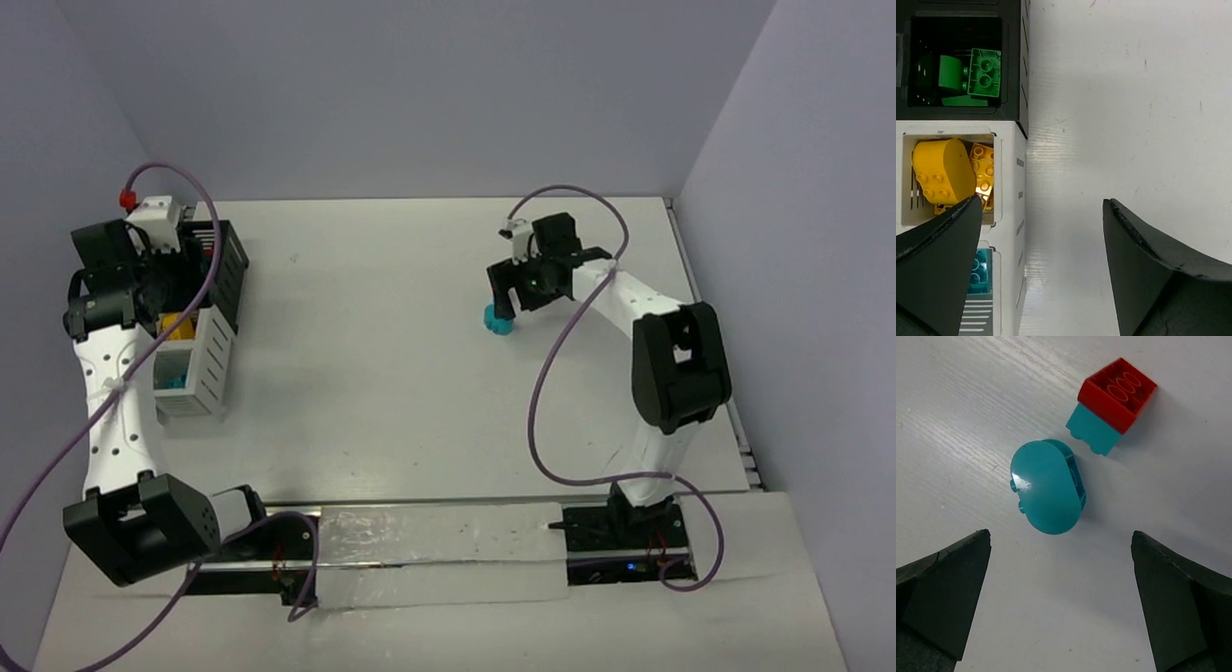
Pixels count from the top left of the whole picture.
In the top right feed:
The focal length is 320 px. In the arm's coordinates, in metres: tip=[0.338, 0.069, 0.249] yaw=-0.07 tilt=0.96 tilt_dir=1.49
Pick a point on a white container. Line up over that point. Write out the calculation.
White container: at (1007, 211)
Going straight down, the gripper lands at: (1046, 195)
Gap right in the image ≈ -0.029 m
Gap up in the image ≈ -0.011 m
Image right, in the arm's axes = (cos(yaw), sin(yaw)) = (cos(-0.07), sin(-0.07)) = (0.998, -0.070)
Image up, in the arm's axes = (-sin(yaw), cos(yaw)) = (0.070, 0.998)
Move = gap right × image right + gap up × image up = -0.029 × (0.998, -0.070) + (-0.011) × (0.070, 0.998) = (-0.030, -0.009) m
Goal = tip + move = (0.338, 0.069) + (-0.030, -0.009) = (0.308, 0.060) m
Distance to move = √((-0.030)² + (-0.009)²) = 0.031 m
Lined up already (within 0.02 m)? 0.031 ≥ 0.02, so no
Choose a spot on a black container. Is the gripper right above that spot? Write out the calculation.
Black container: at (1012, 48)
Going straight down, the gripper lands at: (1046, 195)
Gap right in the image ≈ -0.028 m
Gap up in the image ≈ 0.122 m
Image right, in the arm's axes = (cos(yaw), sin(yaw)) = (cos(-0.07), sin(-0.07)) = (0.998, -0.070)
Image up, in the arm's axes = (-sin(yaw), cos(yaw)) = (0.070, 0.998)
Move = gap right × image right + gap up × image up = -0.028 × (0.998, -0.070) + 0.122 × (0.070, 0.998) = (-0.019, 0.124) m
Goal = tip + move = (0.338, 0.069) + (-0.019, 0.124) = (0.319, 0.193) m
Distance to move = √((-0.019)² + 0.124²) = 0.125 m
Lined up (within 0.02 m)? 0.125 ≥ 0.02, so no
